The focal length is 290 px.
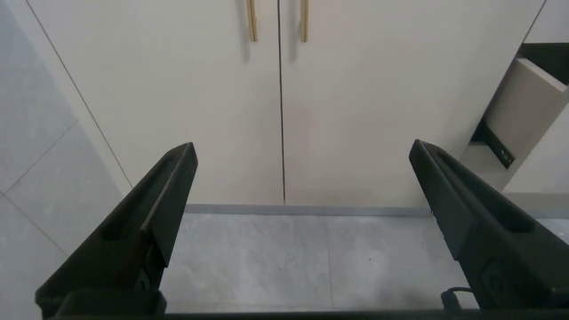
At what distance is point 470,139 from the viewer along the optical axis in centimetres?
61.7

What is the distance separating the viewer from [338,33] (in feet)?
1.532

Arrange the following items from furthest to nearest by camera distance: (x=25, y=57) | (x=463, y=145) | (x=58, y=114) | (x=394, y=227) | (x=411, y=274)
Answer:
(x=394, y=227) → (x=411, y=274) → (x=463, y=145) → (x=58, y=114) → (x=25, y=57)

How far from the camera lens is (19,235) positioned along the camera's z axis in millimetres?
476

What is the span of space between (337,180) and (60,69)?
1.953 ft

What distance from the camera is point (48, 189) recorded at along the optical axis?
52.9 centimetres

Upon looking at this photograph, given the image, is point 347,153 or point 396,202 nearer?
point 347,153

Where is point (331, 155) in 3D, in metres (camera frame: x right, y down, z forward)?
(0.109, -0.018, 0.644)

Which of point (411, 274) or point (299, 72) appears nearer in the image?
point (299, 72)

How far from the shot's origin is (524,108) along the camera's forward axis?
1.605 feet

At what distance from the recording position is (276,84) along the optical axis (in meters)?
0.529

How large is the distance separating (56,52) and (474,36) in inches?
27.53

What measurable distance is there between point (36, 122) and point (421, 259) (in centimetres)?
89.1

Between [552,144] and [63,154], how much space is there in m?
0.870

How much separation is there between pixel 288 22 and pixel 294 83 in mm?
105

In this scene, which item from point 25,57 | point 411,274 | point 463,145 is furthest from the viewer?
point 411,274

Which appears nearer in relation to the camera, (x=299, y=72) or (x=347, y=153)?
(x=299, y=72)

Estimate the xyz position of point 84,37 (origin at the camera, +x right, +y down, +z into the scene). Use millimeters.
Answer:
(-325, -207, 477)

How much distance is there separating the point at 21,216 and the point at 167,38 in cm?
38.2

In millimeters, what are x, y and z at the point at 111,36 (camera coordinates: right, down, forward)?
(-278, -208, 474)

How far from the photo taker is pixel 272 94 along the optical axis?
1.786 feet

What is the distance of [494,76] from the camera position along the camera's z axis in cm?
51.0

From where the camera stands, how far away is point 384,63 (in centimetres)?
49.9
